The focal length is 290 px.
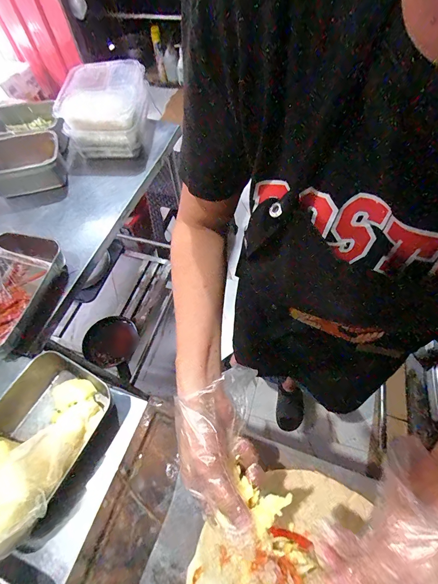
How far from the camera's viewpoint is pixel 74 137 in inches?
27.82

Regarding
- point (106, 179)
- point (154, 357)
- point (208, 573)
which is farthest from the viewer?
point (154, 357)

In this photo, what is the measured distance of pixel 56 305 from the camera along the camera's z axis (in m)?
0.56

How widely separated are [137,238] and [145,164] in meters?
0.64

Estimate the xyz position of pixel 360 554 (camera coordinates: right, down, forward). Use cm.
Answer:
(10.8, 20.1, 21.8)

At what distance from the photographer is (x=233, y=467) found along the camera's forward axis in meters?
0.29

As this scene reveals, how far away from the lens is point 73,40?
1532 mm

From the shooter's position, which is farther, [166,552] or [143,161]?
[143,161]

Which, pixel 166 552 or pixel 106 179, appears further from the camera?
pixel 106 179

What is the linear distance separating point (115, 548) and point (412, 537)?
1.053 feet

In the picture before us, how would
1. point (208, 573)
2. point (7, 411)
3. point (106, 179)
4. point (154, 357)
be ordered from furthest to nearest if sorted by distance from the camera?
point (154, 357) > point (106, 179) > point (7, 411) > point (208, 573)

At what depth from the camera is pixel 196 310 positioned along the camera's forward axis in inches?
12.89

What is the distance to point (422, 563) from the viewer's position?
0.626 ft

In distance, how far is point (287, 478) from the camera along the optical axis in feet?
1.16

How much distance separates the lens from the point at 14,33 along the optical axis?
1536 millimetres

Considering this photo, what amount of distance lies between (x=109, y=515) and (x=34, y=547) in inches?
4.95

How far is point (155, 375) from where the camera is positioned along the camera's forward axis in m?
1.24

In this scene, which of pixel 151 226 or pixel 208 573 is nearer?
pixel 208 573

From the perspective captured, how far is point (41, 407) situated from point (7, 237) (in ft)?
1.11

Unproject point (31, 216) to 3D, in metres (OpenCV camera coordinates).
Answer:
(-0.444, -0.180, 0.676)

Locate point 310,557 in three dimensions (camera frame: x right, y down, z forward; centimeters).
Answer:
(9.8, 28.4, 30.6)

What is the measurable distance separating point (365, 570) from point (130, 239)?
4.291ft

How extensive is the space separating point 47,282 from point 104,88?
50.1 centimetres
